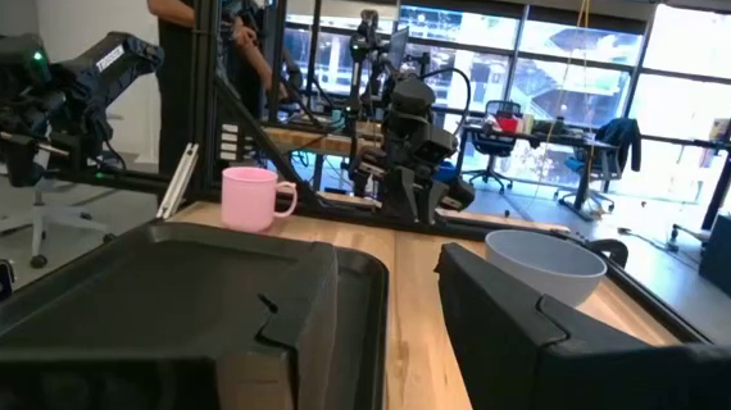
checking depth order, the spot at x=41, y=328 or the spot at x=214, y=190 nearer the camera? The spot at x=41, y=328.
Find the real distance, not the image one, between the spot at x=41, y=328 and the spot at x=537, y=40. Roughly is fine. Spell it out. Four hundred seventy-three centimetres.
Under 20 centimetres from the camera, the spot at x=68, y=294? No.
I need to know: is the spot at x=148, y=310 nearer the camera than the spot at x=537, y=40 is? Yes.
